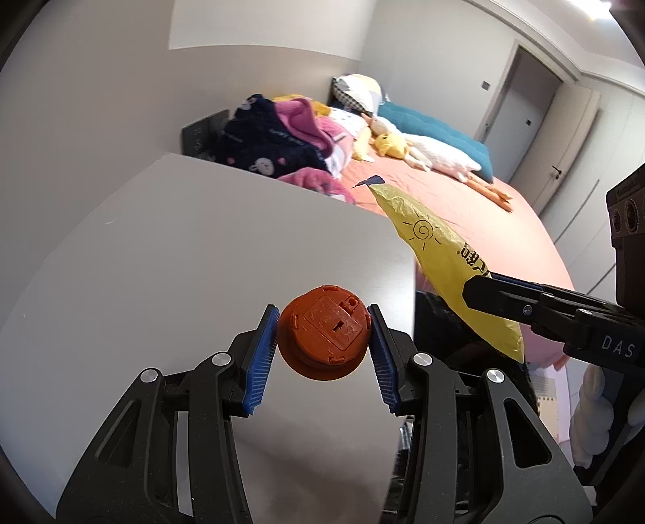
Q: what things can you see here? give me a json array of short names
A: ["gripper", "round red-orange plastic piece", "white table", "yellow packet", "second gripper", "gloved hand", "bed", "pillows", "plush toys", "clothes", "door"]
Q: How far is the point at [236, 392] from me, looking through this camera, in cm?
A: 6.6
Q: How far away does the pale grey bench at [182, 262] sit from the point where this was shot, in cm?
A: 25.3
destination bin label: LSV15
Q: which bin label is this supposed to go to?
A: bin LSV15
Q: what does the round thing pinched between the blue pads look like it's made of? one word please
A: plastic
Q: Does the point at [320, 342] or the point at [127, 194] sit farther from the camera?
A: point at [127, 194]
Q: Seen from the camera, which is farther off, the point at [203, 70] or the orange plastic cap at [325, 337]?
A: point at [203, 70]
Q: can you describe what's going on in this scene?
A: a black gripper with blue pads is holding a round red-orange plastic piece over a white table in a bedroom. on the right, another black gripper has hold of a yellow packet. behind the table there's a bed with pink bedding, piled with clothes, pillows and plush toys, and an open door beyond it.
